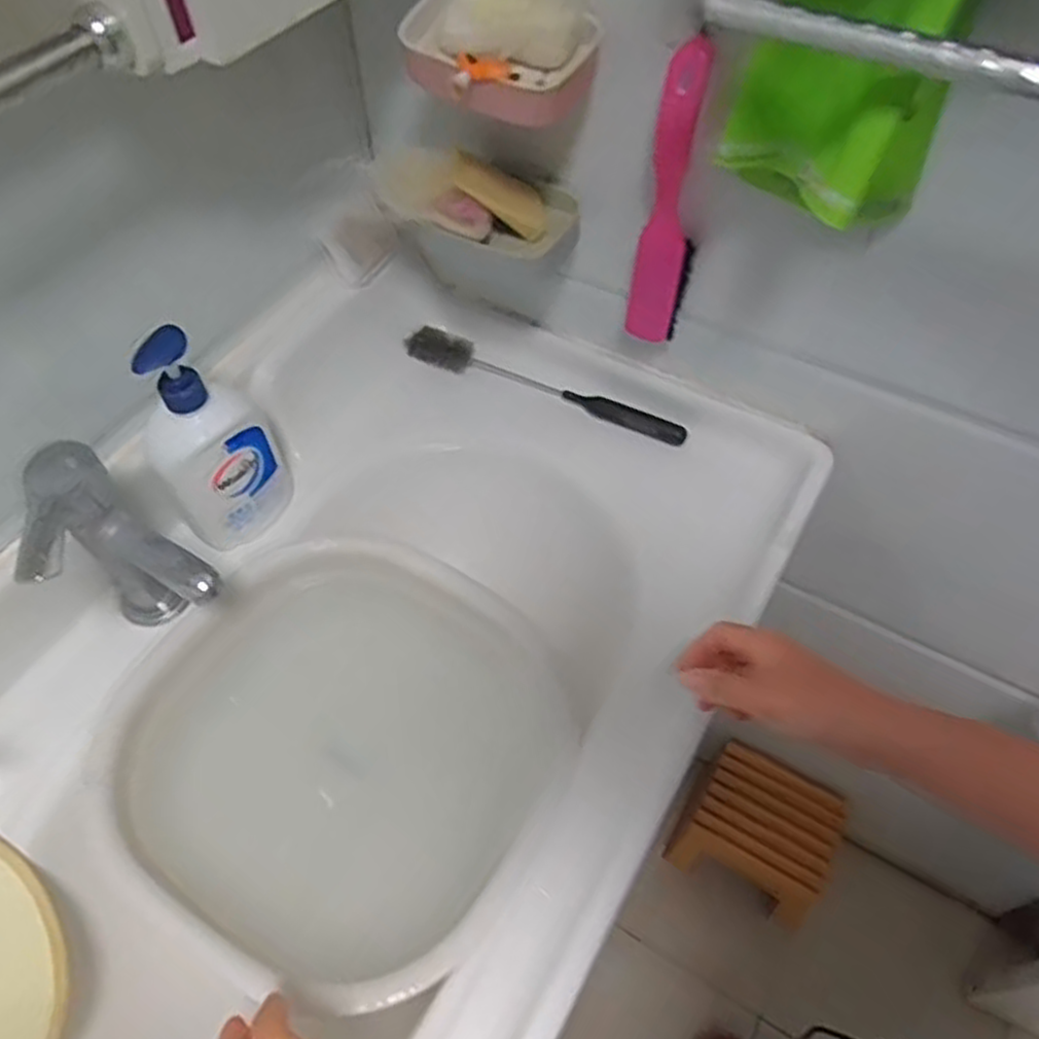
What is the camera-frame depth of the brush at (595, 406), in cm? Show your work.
Edges: (406, 337), (686, 432)
Real span across the line of sight: about 28.8 cm
Span in pixels = sqrt((686 - 406)^2 + (432 - 337)^2) = 296 px
Focal length: about 790 px
Depth = focal length * real span / span in pixels = 790 * 28.8 / 296 = 76.9 cm
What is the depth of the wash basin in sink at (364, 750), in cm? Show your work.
Edges: (481, 587), (211, 961)
Real span across the line of sight: about 35.1 cm
Span in pixels = sqrt((481 - 211)^2 + (961 - 587)^2) = 461 px
Depth = focal length * real span / span in pixels = 790 * 35.1 / 461 = 60.1 cm
